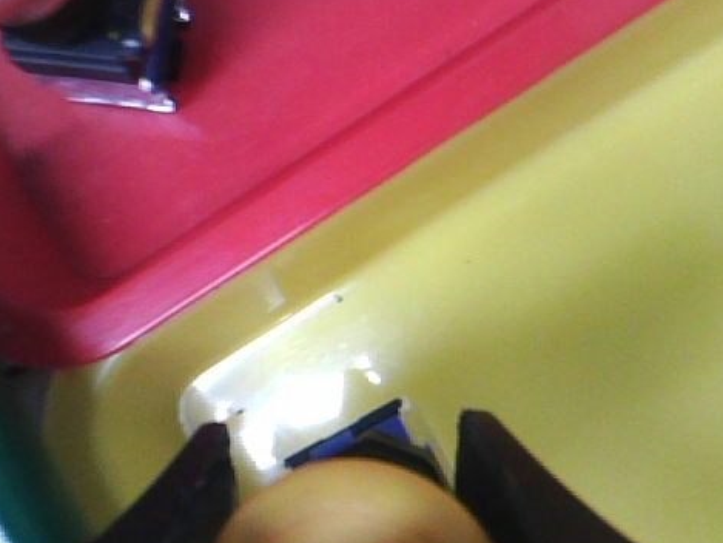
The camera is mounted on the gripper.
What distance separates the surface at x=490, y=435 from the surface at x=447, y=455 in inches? 4.1
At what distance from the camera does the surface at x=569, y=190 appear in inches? 8.3
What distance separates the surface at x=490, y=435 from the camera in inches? 4.1
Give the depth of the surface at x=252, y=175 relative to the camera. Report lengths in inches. 8.6
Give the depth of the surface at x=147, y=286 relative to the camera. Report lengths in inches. 7.4
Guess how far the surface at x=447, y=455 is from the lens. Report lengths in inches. 8.1
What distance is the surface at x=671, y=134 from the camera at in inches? 8.2
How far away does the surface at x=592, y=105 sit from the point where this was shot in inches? 8.2
